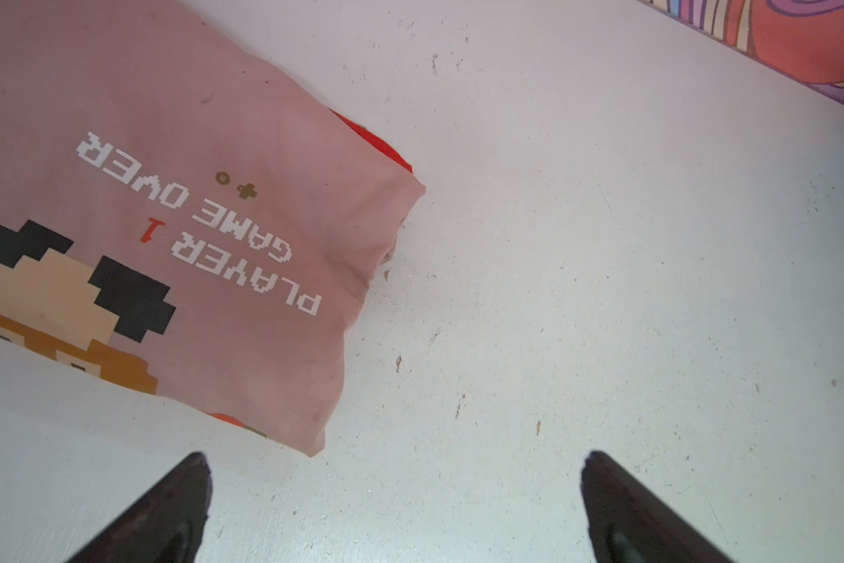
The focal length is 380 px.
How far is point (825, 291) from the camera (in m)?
0.426
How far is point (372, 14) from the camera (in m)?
0.359
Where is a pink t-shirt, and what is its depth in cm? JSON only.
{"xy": [114, 132], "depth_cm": 19.5}
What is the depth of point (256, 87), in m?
0.237
